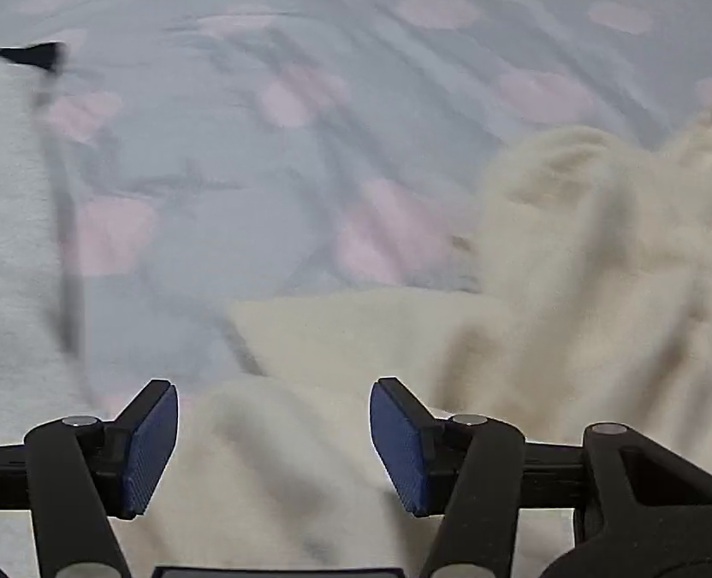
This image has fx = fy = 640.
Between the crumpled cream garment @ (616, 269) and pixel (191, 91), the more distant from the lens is pixel (191, 91).
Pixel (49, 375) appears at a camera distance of 272 millimetres.
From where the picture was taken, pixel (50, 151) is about 393 millimetres away.
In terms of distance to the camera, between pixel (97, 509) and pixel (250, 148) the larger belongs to pixel (250, 148).
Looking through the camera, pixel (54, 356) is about 276 millimetres away.
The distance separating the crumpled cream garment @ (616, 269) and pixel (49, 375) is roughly 267 millimetres.
